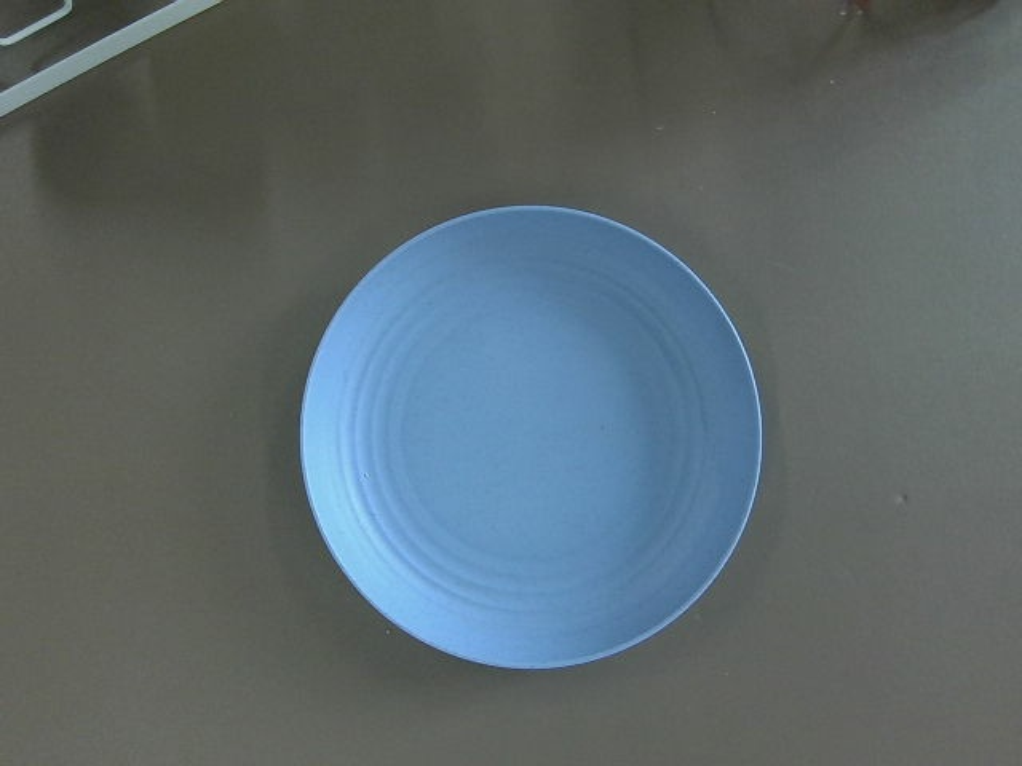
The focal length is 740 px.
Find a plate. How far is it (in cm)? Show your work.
Position in the image: (534, 434)
Endpoints: (530, 206), (530, 667)
Span in pixels = 667 - 206 = 461 px
True span ~ 22.8 cm
Distance = focal length * true span / span in pixels = 740 * 22.8 / 461 = 36.6 cm
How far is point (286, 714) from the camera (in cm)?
37.2
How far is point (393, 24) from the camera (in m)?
0.406
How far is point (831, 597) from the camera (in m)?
0.384
